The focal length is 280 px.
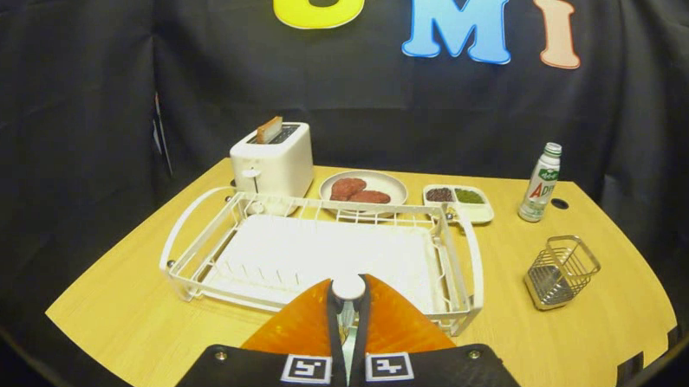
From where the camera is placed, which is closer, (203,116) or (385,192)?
(385,192)

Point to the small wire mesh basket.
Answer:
[561,271]

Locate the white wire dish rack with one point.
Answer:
(198,253)

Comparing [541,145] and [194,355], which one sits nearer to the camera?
[194,355]

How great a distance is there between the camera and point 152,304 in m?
0.343

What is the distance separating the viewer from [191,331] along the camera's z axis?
31.3cm

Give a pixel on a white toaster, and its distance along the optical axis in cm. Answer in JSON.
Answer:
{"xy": [272, 163], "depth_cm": 51.4}

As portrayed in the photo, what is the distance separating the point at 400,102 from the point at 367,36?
252 mm

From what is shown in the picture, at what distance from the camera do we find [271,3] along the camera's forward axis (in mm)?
656

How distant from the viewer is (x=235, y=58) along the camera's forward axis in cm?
75.4

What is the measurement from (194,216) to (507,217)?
0.713 meters

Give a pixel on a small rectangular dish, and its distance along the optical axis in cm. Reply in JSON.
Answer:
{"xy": [458, 199], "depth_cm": 63.6}

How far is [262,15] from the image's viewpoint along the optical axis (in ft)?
2.220

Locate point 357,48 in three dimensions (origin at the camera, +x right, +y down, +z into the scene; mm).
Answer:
(35, -484, 724)

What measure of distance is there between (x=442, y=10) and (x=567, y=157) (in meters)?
0.736

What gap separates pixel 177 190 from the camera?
1008 millimetres

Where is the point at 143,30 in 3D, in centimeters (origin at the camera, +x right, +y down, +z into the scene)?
(-70.1, -60.8, 61.8)

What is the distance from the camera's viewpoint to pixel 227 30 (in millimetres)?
704

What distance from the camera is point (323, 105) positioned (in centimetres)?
81.9

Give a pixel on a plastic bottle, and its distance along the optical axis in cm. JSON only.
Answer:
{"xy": [541, 183], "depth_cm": 50.3}

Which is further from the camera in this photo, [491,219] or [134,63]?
[134,63]

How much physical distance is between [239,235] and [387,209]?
0.282 m
